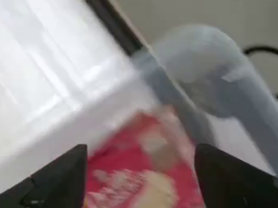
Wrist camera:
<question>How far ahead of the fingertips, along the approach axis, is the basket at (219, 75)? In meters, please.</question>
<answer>0.104 meters</answer>
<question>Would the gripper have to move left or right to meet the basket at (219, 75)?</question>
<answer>right</answer>
